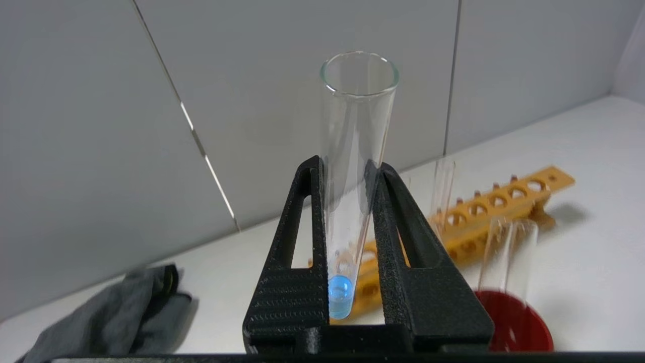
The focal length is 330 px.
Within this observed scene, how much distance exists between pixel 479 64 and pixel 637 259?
0.336m

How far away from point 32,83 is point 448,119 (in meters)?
0.576

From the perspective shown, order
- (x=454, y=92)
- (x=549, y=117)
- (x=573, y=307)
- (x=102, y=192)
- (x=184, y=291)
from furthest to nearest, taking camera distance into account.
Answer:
(x=549, y=117), (x=454, y=92), (x=184, y=291), (x=102, y=192), (x=573, y=307)

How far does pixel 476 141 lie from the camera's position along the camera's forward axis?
62.1 centimetres

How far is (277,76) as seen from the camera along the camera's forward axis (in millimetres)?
430

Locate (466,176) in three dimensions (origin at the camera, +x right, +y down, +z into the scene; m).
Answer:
(0.254, -0.004, 0.559)

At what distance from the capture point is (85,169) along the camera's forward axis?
0.416 metres

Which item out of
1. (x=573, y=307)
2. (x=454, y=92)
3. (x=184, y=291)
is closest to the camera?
(x=573, y=307)

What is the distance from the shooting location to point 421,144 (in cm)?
57.9

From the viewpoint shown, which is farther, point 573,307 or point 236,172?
point 236,172

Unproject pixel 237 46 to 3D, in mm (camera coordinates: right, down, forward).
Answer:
(-99, -161, 393)

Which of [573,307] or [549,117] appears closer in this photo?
[573,307]

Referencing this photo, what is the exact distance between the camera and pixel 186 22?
1.183 ft

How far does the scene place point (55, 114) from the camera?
367 mm

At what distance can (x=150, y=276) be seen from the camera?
443mm

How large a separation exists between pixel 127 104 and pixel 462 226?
1.389ft

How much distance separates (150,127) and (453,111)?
472mm

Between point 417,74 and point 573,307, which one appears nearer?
point 573,307

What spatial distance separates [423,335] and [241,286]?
43.9cm

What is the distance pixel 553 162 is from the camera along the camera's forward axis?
0.551 meters

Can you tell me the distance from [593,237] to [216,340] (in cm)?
51.4

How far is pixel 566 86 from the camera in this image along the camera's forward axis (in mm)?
616

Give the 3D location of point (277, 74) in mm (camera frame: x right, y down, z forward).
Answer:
(-55, -138, 428)
